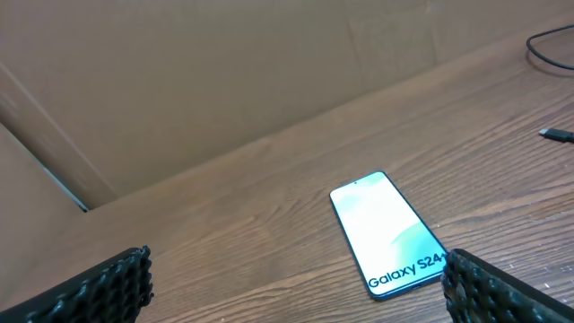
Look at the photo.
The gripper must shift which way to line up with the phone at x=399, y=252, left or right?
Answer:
Right.
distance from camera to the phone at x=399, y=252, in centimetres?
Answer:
26.4 cm.
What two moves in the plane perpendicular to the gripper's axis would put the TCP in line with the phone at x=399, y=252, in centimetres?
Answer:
Right: 10.2 cm, down: 11.8 cm.
